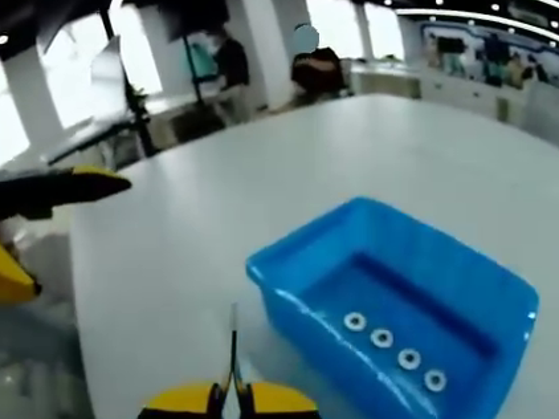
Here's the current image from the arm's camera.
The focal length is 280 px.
What depth does the camera see the spot at (x=142, y=64) at?
=> about 10.8 ft
Distance of the spot at (x=73, y=329) from the lens?
=> about 0.6 ft
Say how much deeper the spot at (x=33, y=47) sits than the spot at (x=304, y=295).
=> about 6.7 ft
Between the spot at (x=142, y=64) and the spot at (x=33, y=47), what's the distance?
=> about 5.6 ft
Which has more distance from the camera: the spot at (x=372, y=45) or the spot at (x=9, y=101)?
=> the spot at (x=372, y=45)
Say the depth of the spot at (x=254, y=27).
=> about 10.9 ft
